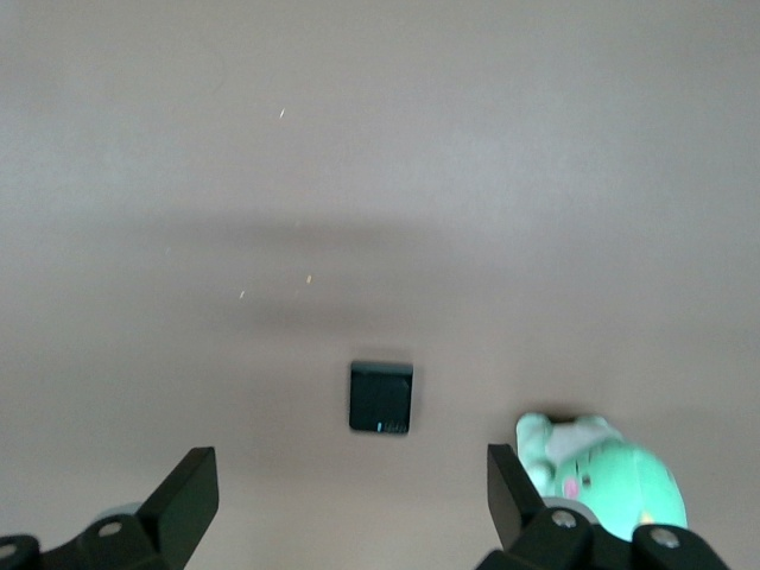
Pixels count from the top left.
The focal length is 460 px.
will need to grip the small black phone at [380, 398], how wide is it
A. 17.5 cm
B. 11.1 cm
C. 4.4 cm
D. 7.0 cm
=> D
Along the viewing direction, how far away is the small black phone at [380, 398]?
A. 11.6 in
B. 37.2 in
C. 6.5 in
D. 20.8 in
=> D
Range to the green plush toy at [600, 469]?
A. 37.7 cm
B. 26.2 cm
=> A
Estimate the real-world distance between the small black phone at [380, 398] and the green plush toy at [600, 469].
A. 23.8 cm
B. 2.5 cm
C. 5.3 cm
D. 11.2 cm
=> A
